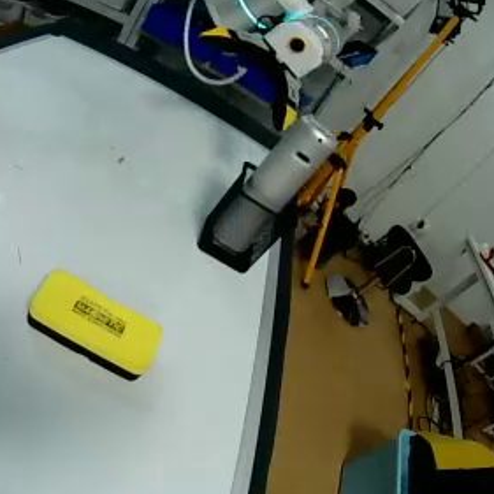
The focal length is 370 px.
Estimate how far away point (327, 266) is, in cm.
221.2
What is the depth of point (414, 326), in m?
2.41
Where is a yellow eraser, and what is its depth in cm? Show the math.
Location: (88, 322)
Endpoints: (36, 291), (154, 358)
Apparent size = sqrt((154 - 36)**2 + (358 - 291)**2) = 136 px
Physical size ~ 11.2 cm
Depth = focal length * physical size / apparent size = 370 * 11.2 / 136 = 30.5 cm
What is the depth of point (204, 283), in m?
0.42
